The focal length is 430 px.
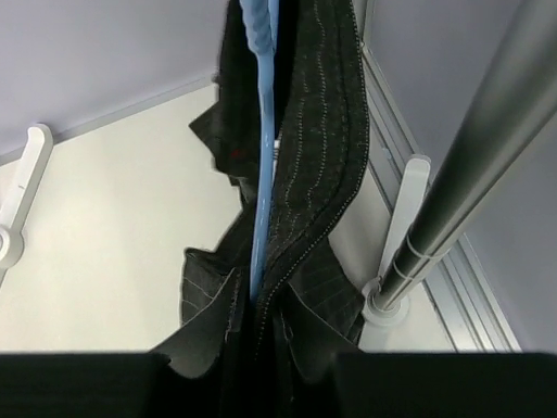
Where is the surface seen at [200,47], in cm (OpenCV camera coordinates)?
(-11.0, -22.6, 59.5)

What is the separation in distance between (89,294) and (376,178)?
16.01 inches

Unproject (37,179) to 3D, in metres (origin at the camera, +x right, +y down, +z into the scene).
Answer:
(-0.353, -0.043, 0.606)

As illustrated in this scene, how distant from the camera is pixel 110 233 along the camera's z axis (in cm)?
57.2

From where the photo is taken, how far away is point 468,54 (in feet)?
1.341

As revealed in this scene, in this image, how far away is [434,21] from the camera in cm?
44.7

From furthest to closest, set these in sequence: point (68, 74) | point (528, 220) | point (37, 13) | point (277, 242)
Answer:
point (68, 74), point (37, 13), point (528, 220), point (277, 242)

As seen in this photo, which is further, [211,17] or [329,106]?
[211,17]

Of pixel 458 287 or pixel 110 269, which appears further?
pixel 110 269

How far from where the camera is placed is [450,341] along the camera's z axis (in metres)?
0.493

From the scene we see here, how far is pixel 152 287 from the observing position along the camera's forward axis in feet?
1.779

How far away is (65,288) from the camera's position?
1.815 ft

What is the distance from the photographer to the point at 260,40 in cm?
10.6

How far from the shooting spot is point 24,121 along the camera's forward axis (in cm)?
59.8

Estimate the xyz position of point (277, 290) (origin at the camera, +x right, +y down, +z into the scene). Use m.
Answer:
(0.000, 0.021, 0.110)

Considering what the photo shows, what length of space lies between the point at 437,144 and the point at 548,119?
0.459 meters

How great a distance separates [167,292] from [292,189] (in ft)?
1.488

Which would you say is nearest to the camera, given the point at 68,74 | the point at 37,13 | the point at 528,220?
the point at 528,220

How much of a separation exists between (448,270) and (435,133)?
0.169 m

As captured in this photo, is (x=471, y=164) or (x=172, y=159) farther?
(x=172, y=159)

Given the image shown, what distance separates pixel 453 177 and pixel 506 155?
0.026 meters

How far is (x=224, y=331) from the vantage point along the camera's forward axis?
0.087m

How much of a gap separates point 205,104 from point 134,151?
12.4 centimetres
